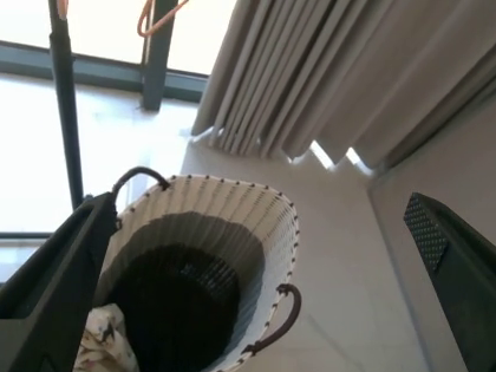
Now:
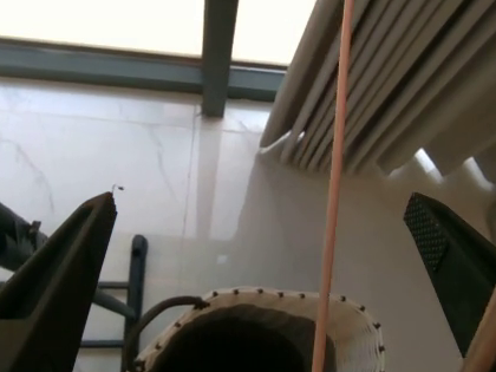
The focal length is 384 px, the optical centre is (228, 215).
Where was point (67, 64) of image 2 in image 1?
[22, 59]
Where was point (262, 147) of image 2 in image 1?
[193, 135]
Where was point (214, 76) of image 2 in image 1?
[152, 76]
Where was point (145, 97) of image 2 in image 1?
[91, 92]
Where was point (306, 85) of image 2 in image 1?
[226, 77]
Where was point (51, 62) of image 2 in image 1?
[6, 56]
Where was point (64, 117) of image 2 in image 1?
[16, 103]
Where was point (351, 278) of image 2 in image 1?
hidden
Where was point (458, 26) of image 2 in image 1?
[327, 29]
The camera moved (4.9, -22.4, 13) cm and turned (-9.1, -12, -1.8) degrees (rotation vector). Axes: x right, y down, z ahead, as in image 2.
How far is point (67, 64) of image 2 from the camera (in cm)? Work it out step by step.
In image 1: (22, 59)
Lens distortion: small
With the camera's turn undone = (22, 59) rotated by (9.1, 12, 1.8) degrees = (111, -6)
Shift in y = -6 - 64 = -70 px
Pixels from centre = -6 - 215 = -221 px
Depth = (focal length * move down - pixels from centre * move ahead) / shift = (384 * (-22.4) - (-221) * 13) / (-70) = (-8601.6 - (-2873)) / (-70) = -5728.6 / (-70) = 81.8 cm
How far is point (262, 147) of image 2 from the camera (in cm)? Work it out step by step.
In image 1: (193, 135)
Lens distortion: small
With the camera's turn undone = (193, 135) rotated by (9.1, 12, 1.8) degrees = (278, 68)
Shift in y = 68 - 147 = -79 px
Pixels from centre = 68 - 215 = -147 px
Depth = (focal length * move down - pixels from centre * move ahead) / shift = (384 * (-22.4) - (-147) * 13) / (-79) = (-8601.6 - (-1911)) / (-79) = -6690.6 / (-79) = 84.7 cm
